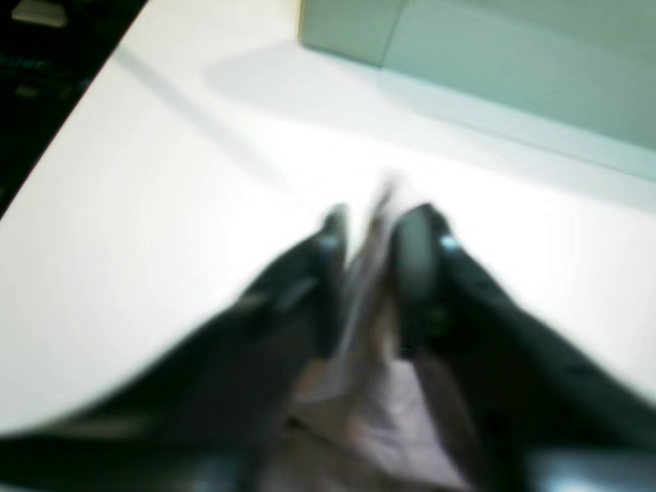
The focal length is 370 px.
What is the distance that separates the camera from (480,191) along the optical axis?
1.231 ft

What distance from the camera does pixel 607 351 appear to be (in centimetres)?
30.4

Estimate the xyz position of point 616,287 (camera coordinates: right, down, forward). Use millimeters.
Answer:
(294, 42, 342)

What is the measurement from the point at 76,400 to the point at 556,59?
536 mm

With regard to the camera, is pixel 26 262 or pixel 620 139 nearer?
pixel 26 262

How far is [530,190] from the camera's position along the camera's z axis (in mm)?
386

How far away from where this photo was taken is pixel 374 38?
1.393 feet

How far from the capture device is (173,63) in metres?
0.407

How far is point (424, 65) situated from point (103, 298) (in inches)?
15.74

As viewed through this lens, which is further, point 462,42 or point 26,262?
point 462,42

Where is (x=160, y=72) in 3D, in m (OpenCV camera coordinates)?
(-0.166, -0.175, 0.399)

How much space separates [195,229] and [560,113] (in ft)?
1.470

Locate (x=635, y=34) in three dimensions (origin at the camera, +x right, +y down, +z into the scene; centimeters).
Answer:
(32.5, -22.5, 35.2)

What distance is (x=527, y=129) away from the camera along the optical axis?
43.2 cm

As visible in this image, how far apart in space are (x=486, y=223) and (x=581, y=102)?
22.7 cm

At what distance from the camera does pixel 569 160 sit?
42.0 centimetres

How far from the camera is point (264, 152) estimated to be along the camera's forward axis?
14.30 inches

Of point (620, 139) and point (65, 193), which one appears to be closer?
point (65, 193)

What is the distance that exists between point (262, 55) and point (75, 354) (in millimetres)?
342

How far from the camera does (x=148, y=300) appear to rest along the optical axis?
286 mm

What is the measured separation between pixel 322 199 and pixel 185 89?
18.3 centimetres
